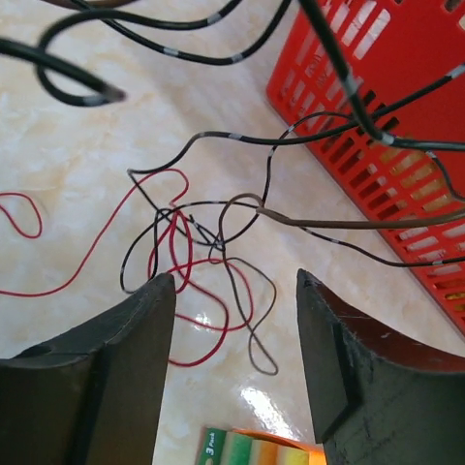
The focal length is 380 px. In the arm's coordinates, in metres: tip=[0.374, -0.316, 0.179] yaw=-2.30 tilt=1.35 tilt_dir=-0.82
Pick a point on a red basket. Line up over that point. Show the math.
Red basket: pixel (399, 44)
Where the gripper would land: (161, 347)
Offset right in the picture ≈ 0.128 m
Offset up in the picture ≈ 0.195 m
Picture right, in the arm's axes = (cos(yaw), sin(yaw)) = (cos(-2.30), sin(-2.30)) = (-0.666, -0.746)
Picture up, in the arm's axes = (-sin(yaw), cos(yaw)) = (0.746, -0.666)
Move = offset right · picture right + offset up · picture up = 0.128 · (-0.666, -0.746) + 0.195 · (0.746, -0.666) = (0.060, -0.225) m
Goal = tip + move = (0.374, -0.316) + (0.060, -0.225) = (0.434, -0.541) m
Length of the move = √(0.060² + (-0.225)²) = 0.233 m
Lined up to begin with (within 0.02 m)? 0.233 ≥ 0.02, so no
